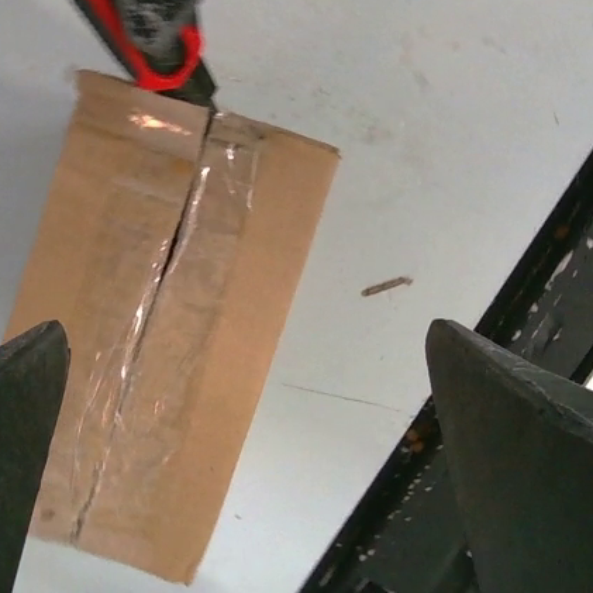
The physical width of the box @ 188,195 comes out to 9.6 centimetres.
